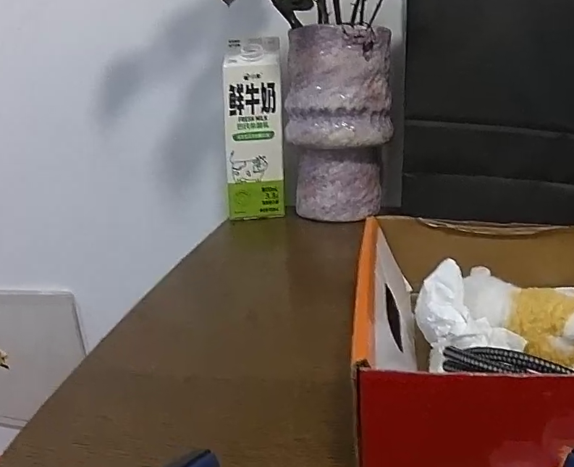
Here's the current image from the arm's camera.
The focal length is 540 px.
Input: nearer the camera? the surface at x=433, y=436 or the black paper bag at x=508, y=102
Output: surface at x=433, y=436
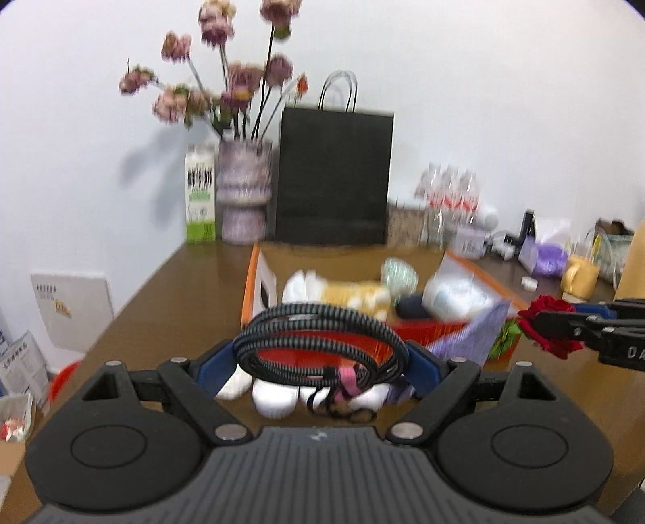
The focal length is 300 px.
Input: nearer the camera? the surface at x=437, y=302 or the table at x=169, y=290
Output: surface at x=437, y=302
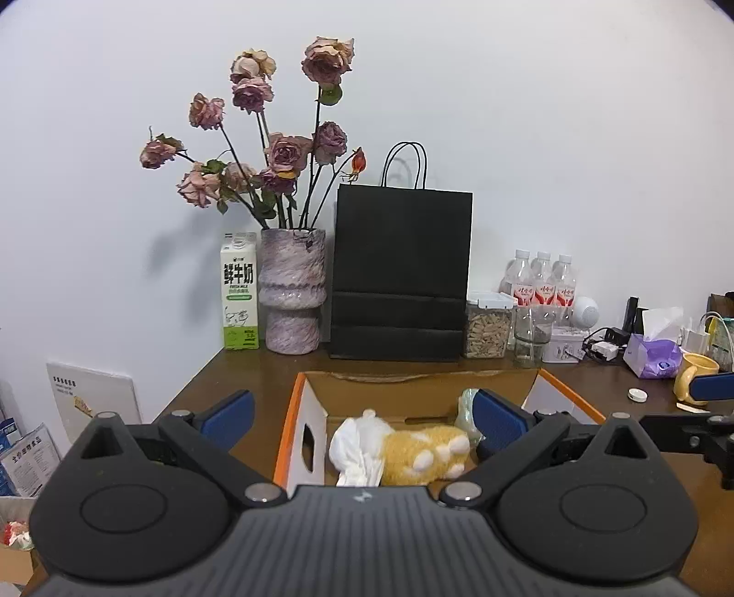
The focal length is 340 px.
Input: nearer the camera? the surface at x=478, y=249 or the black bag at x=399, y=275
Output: black bag at x=399, y=275
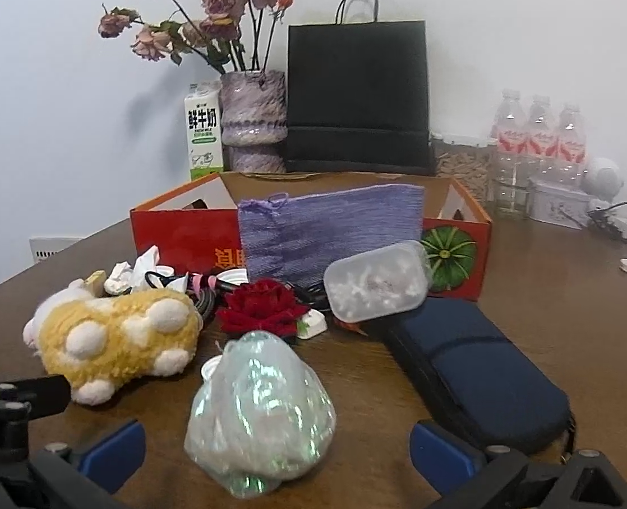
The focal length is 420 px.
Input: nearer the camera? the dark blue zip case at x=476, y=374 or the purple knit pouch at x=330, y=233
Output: dark blue zip case
